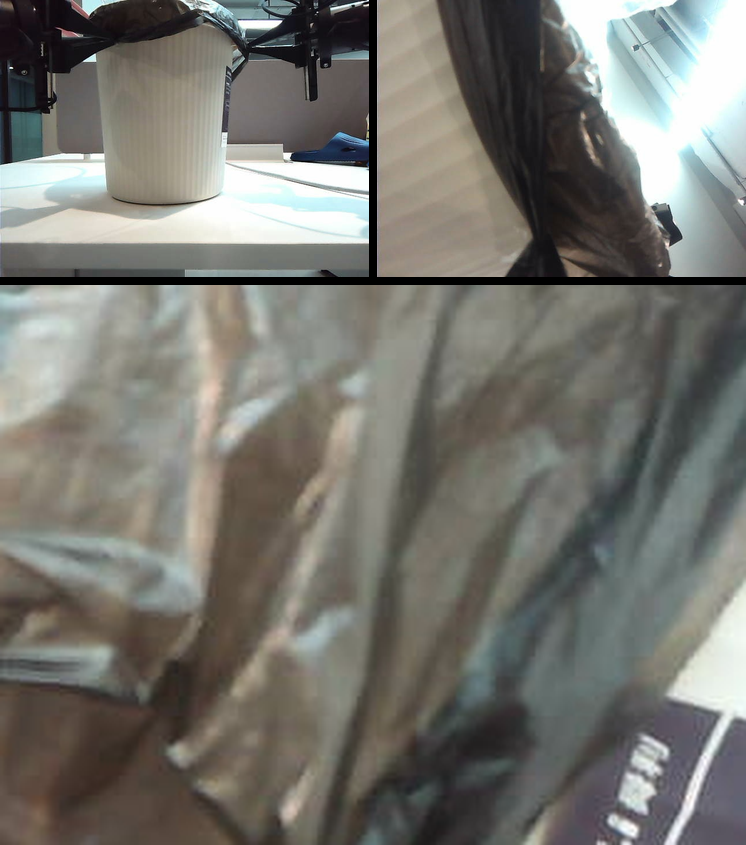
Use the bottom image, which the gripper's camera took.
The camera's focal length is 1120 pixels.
Say which is nearer to the lens: the spot at (717, 843) or the spot at (23, 779). The spot at (23, 779).
From where this photo was taken, how far away is the spot at (117, 773)? 92 millimetres.
Say the depth of the spot at (383, 449). 94 millimetres.
Checking: how far is the spot at (419, 618) from my camera right now? 98 millimetres.
